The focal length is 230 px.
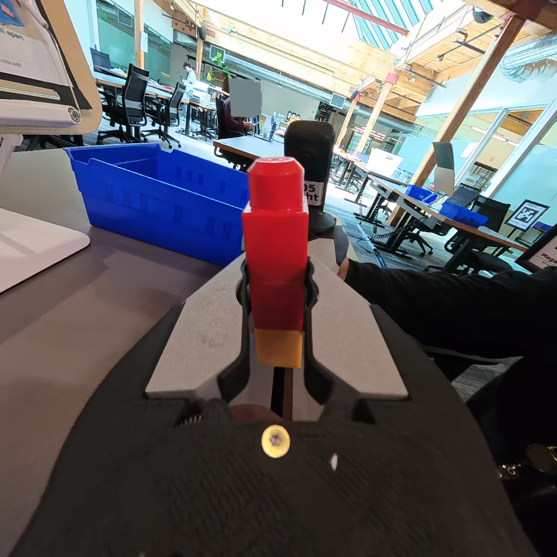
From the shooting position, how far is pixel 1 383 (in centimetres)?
16.5

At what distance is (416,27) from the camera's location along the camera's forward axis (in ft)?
14.714

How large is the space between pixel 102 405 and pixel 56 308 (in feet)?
0.769

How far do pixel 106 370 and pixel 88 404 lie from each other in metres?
0.167

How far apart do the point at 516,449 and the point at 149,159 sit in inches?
28.64

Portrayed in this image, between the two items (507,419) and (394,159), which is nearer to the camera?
(507,419)

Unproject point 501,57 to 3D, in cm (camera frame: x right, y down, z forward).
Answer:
(294.5, -292.2, 309.1)

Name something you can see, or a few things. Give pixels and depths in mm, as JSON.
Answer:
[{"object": "grey worktop", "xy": [75, 301], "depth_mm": 237}, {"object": "blue bin", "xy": [156, 193], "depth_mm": 302}]

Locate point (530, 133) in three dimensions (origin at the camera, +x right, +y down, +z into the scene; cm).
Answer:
(388.8, -224.7, 361.0)

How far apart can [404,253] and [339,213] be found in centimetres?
132.6

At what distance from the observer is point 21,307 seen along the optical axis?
214 mm

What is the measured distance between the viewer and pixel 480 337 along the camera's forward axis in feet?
1.117

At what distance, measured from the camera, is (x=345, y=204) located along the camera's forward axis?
4.718m

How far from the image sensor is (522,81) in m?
3.750

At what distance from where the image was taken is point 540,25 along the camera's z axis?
297.0cm

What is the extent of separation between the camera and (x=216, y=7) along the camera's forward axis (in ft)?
16.356

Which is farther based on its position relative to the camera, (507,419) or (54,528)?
(507,419)
